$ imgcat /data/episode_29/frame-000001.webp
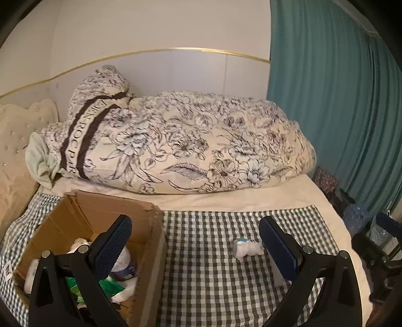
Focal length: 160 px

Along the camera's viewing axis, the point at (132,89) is 1000 mm out.
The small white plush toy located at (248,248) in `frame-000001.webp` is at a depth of 300 mm.
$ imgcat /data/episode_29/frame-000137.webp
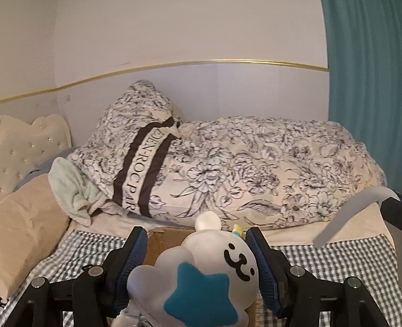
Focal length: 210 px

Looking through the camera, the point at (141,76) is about 1280 mm away.
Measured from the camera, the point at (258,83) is 1185 mm away.
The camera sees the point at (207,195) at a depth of 604 mm.
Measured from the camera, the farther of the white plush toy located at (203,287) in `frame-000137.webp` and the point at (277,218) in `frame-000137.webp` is the point at (277,218) in `frame-000137.webp`.
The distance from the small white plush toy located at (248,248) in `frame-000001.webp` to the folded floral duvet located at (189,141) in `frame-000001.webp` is 348 mm.
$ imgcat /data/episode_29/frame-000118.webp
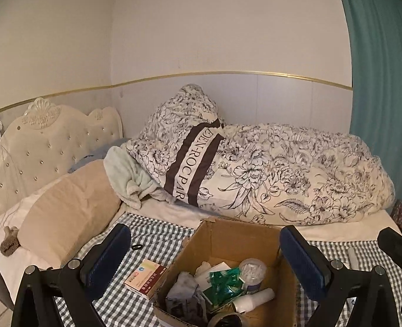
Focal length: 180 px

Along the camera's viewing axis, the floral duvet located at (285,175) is 597 mm out.
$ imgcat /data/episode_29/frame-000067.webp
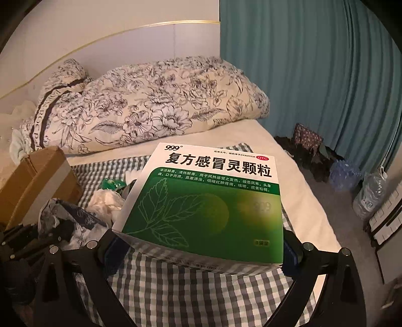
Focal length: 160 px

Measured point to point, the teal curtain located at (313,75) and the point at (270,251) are 1760 mm apart.
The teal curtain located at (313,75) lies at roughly 1027 mm from the camera.
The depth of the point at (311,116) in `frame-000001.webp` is 1061 mm.
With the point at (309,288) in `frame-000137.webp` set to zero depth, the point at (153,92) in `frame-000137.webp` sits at 978 mm.
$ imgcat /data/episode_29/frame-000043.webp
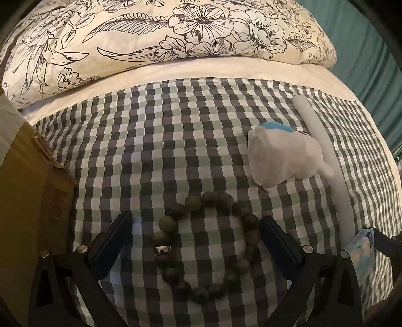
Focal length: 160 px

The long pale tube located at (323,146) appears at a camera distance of 124 mm.
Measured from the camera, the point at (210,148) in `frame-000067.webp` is 109 mm away.
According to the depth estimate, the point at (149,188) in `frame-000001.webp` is 455 mm from the camera.
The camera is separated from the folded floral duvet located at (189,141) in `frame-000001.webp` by 478 mm.
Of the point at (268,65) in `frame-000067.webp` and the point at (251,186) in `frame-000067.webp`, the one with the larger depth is the point at (268,65) in `frame-000067.webp`.
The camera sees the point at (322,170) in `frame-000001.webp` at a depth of 1393 mm.
